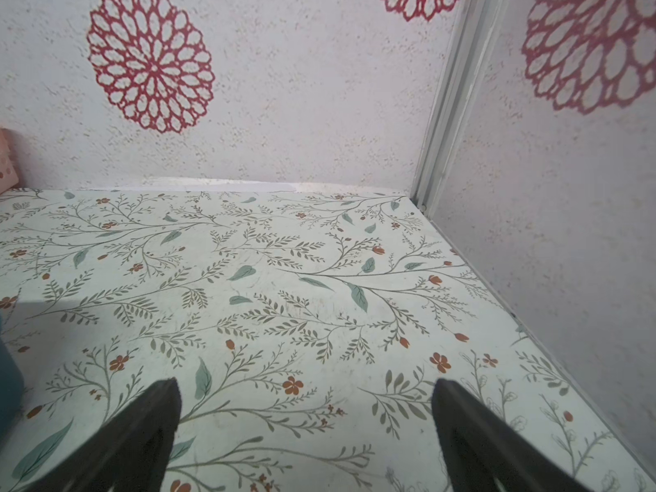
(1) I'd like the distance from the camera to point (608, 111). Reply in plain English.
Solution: I'd estimate 279 mm.
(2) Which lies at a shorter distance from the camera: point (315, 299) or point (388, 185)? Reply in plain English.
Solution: It looks like point (315, 299) is nearer.
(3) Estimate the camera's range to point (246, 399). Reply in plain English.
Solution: Depth: 201 mm.
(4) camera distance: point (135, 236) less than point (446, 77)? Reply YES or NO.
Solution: YES
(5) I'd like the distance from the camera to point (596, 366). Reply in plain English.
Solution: Looks like 293 mm.
